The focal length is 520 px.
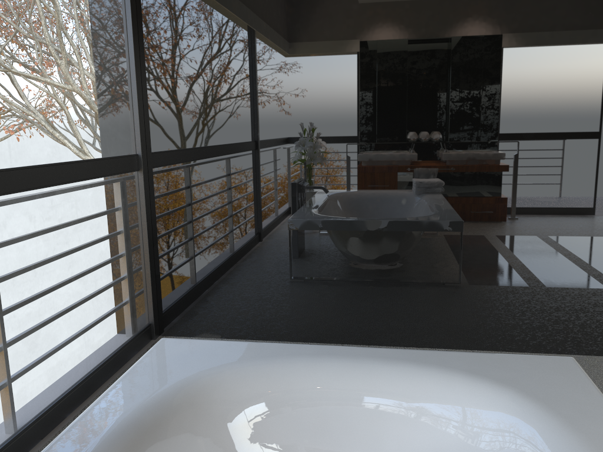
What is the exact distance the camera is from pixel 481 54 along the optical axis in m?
2.56

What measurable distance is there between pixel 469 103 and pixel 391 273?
0.97m

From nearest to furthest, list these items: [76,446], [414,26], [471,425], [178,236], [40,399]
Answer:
[76,446] → [471,425] → [414,26] → [178,236] → [40,399]

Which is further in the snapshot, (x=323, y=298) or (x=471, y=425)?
(x=323, y=298)

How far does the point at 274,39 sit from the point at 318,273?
1.27m

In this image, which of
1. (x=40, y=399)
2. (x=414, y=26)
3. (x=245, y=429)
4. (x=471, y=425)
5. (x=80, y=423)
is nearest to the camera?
(x=80, y=423)

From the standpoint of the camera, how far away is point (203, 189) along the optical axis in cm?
291

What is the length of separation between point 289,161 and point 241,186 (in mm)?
302

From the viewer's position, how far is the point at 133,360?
279 centimetres

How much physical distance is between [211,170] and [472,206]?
1.41m

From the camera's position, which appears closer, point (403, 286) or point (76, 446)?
point (76, 446)

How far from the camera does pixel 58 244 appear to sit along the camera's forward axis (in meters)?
3.57

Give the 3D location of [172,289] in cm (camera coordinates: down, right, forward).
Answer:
(40, -75, 305)

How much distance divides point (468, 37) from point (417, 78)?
0.30 meters

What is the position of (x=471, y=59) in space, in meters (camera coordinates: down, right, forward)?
(-0.80, 0.84, 2.57)

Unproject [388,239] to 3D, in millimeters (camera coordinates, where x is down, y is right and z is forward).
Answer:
(102, 468, 2795)

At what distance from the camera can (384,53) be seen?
263cm

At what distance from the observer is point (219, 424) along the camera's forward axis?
1.46 metres

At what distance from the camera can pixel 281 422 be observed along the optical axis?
1.52 meters

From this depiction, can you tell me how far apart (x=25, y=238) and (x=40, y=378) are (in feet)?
6.33

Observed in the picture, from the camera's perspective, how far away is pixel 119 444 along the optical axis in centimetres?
121

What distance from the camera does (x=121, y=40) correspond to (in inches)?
249

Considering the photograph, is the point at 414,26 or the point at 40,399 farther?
the point at 40,399
